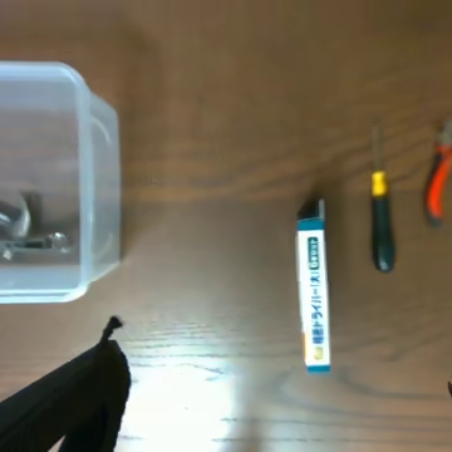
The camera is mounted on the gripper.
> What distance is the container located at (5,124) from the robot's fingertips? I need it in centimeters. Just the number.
44.8
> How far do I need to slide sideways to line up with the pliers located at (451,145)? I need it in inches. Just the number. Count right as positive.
6.5
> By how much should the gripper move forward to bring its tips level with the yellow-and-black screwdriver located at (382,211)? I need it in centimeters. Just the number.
30.5
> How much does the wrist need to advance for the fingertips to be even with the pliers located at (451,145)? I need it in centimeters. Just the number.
34.3
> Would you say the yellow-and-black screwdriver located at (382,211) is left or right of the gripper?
right
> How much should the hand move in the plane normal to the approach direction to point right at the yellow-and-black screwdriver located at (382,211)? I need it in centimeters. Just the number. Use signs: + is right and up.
(9.2, -8.6)
